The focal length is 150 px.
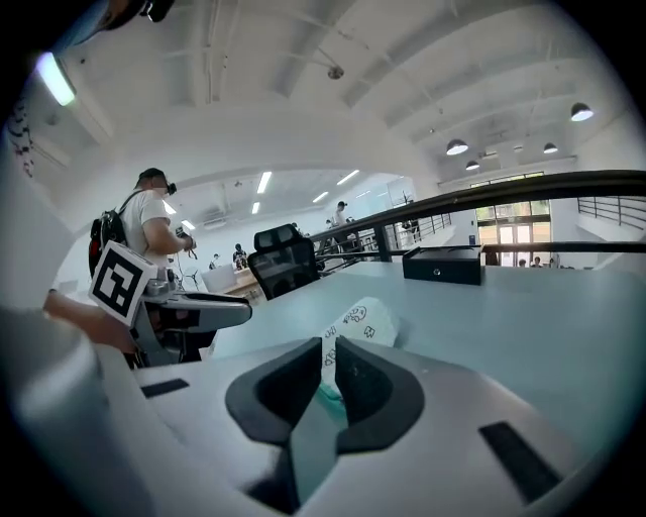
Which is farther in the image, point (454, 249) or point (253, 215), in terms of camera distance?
point (253, 215)

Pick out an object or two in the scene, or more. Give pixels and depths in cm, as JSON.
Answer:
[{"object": "pouch", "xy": [358, 321], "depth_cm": 25.3}]

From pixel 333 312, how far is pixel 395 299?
17.9 cm

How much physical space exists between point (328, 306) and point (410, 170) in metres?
5.01

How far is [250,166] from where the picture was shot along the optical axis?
5.843 feet

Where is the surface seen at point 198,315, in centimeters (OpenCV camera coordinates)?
(-14.6, 6.2, 14.1)

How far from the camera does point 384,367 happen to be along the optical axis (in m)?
0.06

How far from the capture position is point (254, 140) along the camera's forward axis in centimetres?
178.3

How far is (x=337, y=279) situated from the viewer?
734 millimetres

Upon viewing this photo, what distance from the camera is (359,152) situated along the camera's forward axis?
9.200 ft

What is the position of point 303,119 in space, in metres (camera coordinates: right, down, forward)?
(-0.385, -2.535, 2.135)

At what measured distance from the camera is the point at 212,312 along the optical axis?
15.2 cm

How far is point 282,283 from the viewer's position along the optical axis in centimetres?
114.2

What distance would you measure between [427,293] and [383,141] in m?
4.35

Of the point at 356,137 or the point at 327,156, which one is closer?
the point at 327,156

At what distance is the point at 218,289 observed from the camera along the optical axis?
56.60 inches

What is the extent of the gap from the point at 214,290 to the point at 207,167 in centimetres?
157.4

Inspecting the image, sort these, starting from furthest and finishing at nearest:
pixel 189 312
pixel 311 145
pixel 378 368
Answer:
pixel 311 145 > pixel 189 312 > pixel 378 368
